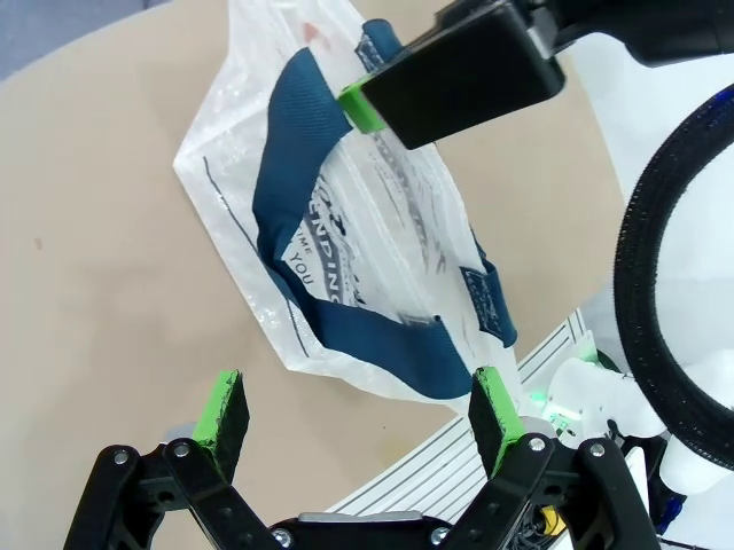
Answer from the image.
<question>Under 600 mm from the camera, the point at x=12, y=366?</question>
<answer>Yes.</answer>
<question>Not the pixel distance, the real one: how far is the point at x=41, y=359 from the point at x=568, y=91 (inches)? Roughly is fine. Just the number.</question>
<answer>32</answer>
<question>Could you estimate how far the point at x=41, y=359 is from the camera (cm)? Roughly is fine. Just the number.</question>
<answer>31</answer>
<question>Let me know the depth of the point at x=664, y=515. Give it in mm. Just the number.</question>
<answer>1158</answer>
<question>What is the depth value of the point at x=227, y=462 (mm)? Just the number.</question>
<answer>110</answer>
